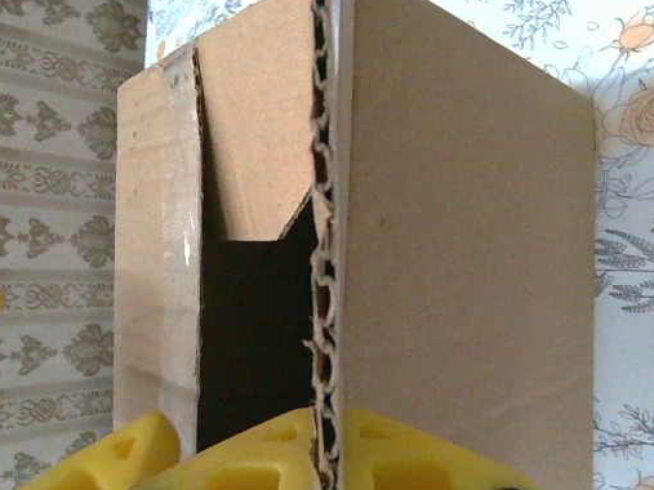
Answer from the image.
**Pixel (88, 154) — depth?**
642 mm

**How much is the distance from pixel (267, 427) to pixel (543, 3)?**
259 mm

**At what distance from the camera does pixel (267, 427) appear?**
82 mm

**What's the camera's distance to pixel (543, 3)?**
254 mm

